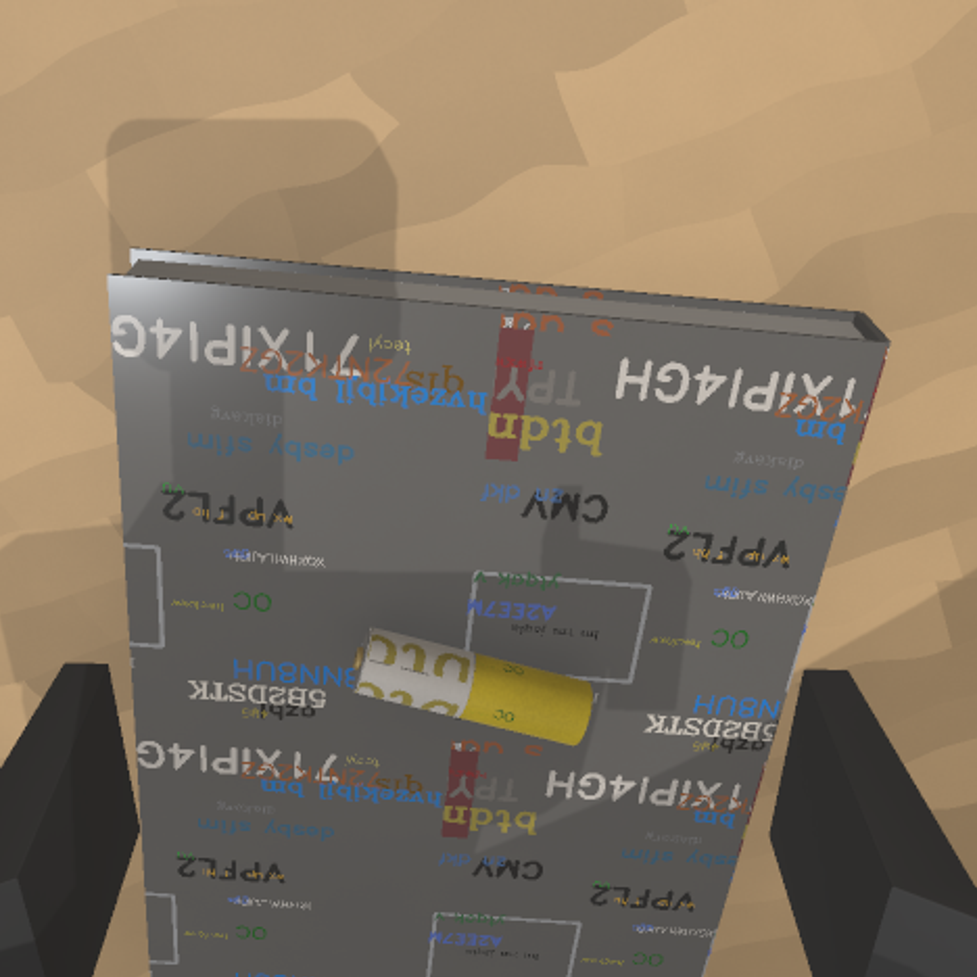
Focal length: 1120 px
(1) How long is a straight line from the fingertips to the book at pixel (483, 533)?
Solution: About 0.128 metres.
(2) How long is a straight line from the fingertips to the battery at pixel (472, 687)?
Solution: About 0.131 metres.
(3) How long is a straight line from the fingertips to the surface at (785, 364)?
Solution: About 0.135 metres.
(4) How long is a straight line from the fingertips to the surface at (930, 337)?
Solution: About 0.168 metres.
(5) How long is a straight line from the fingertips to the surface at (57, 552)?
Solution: About 0.176 metres.
